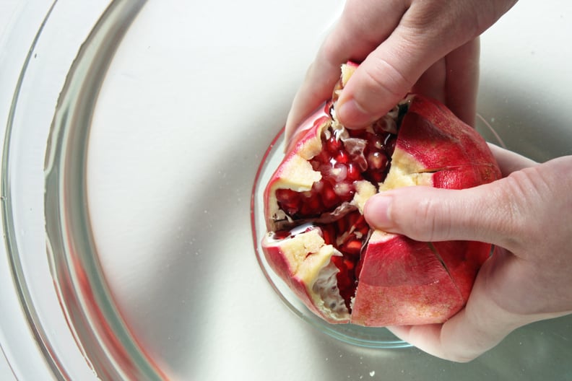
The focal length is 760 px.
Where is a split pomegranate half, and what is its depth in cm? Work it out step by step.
Position in the image: (341, 229)
Edges: (335, 322), (411, 95)
Size in pixels = √((411 - 335)² + (322 - 95)²) = 239 px
Physical size ≈ 9.5 cm
Distance from the camera = focal length · physical size / size in pixels = 760 · 9.5 / 239 = 30.2 cm
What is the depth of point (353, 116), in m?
0.300
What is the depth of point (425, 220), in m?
0.268
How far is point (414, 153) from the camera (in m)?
0.291
